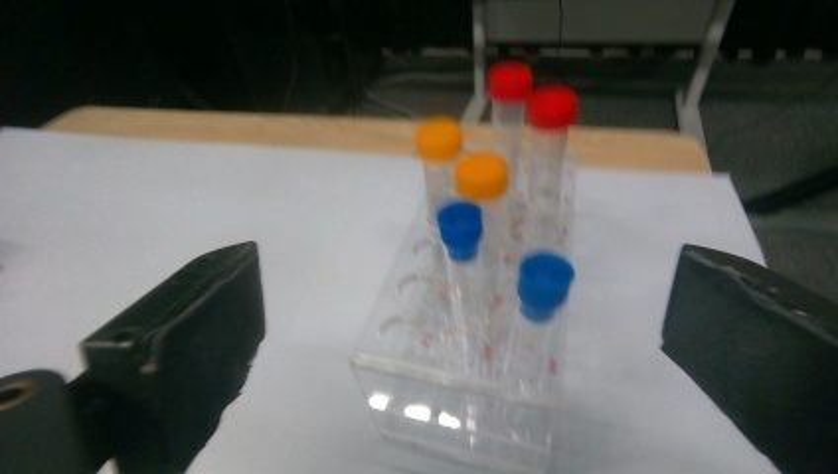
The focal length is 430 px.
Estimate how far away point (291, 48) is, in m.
1.457
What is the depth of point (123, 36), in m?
1.286
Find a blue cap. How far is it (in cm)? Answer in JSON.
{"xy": [457, 216], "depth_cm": 15.1}
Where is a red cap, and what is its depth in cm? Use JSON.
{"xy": [554, 103], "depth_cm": 18.2}
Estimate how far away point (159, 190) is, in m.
0.400
